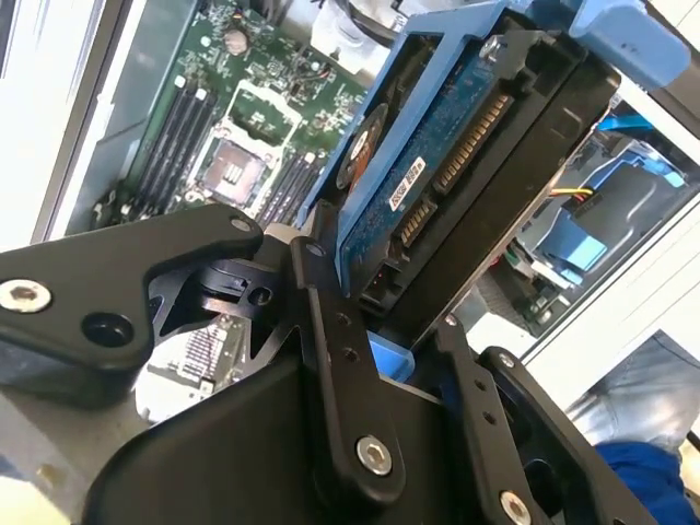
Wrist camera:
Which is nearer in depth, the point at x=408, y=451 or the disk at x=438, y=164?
Pretty sure it's the point at x=408, y=451.
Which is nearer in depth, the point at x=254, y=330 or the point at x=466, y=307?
Pretty sure it's the point at x=254, y=330.
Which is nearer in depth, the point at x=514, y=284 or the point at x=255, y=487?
Pretty sure it's the point at x=255, y=487.
